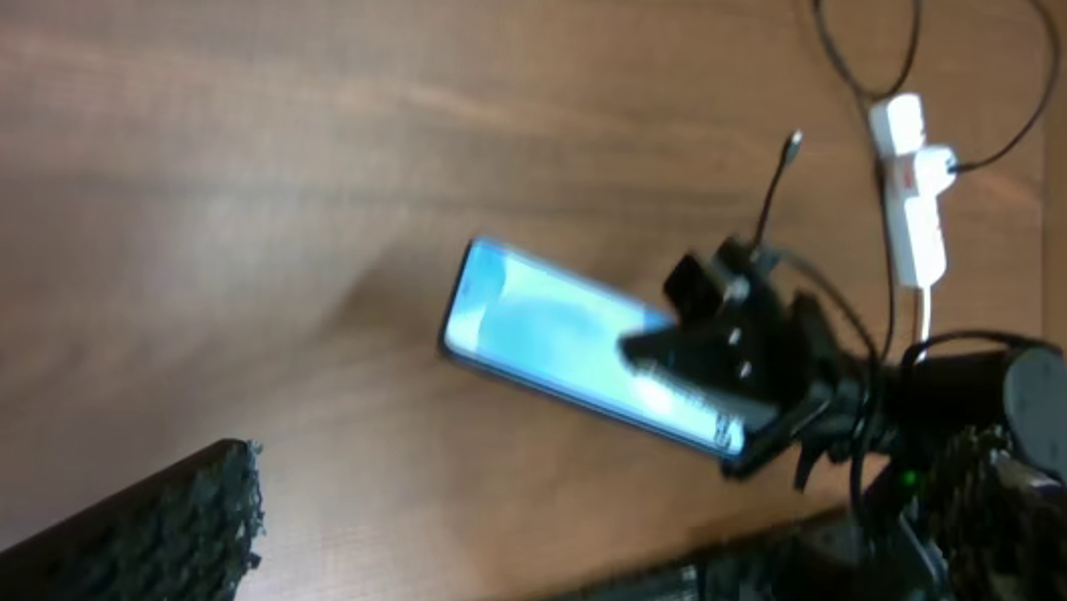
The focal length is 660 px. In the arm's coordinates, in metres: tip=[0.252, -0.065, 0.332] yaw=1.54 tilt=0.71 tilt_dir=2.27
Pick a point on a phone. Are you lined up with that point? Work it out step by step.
Phone: at (535, 322)
Going straight down, the gripper lands at: (262, 299)
Offset right in the picture ≈ 0.096 m
Offset up in the picture ≈ -0.003 m
Picture right, in the arm's axes = (cos(yaw), sin(yaw)) = (cos(1.54), sin(1.54)) = (0.031, 1.000)
Picture up, in the arm's axes = (-sin(yaw), cos(yaw)) = (-1.000, 0.031)
Move = offset right × picture right + offset up × picture up = 0.096 × (0.031, 1.000) + (-0.003) × (-1.000, 0.031) = (0.006, 0.096) m
New position = tip + move = (0.252, -0.065) + (0.006, 0.096) = (0.258, 0.031) m
Length of the move = √(0.006² + 0.096²) = 0.096 m
Lined up (within 0.02 m)? 0.096 ≥ 0.02, so no
